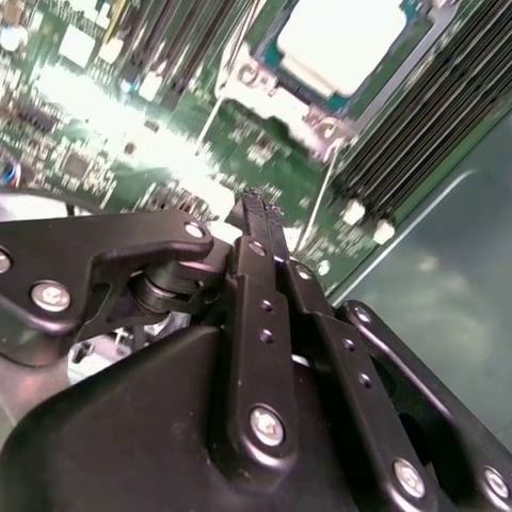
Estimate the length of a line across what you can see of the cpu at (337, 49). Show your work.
Real span ≈ 4.8 cm
Edge pixels: (276, 49), (388, 49)
Span in the image = 388 - 276 = 112 px
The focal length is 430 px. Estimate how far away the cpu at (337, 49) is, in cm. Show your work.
Distance from the camera = focal length × real span / span in the image = 430 × 4.8 / 112 = 18.4 cm
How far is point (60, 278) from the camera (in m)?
0.075
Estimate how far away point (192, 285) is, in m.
0.112
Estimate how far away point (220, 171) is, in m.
0.220
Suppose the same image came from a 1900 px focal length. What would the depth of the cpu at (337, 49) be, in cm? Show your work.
Distance from the camera = focal length × real span / span in the image = 1900 × 4.8 / 112 = 81.4 cm
